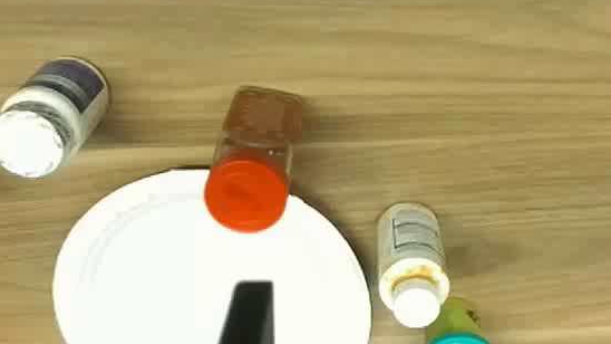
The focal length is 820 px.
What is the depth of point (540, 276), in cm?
56.7
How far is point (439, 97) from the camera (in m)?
0.507
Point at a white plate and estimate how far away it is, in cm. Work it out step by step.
Position in the image: (152, 264)
Edges: (55, 272), (371, 309)
Span in the image = sqrt((371 - 55)^2 + (309 - 272)^2) = 318 px
Real span ≈ 21.5 cm
Depth = focal length * real span / span in the image = 820 * 21.5 / 318 = 55.4 cm
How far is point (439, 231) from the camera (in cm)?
52.6
